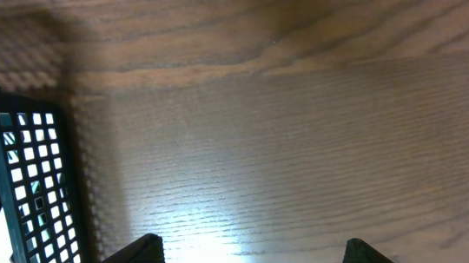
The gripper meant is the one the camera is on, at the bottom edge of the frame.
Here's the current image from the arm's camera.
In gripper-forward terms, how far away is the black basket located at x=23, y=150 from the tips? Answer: 4.1 in
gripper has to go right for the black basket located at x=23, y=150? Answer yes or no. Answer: no
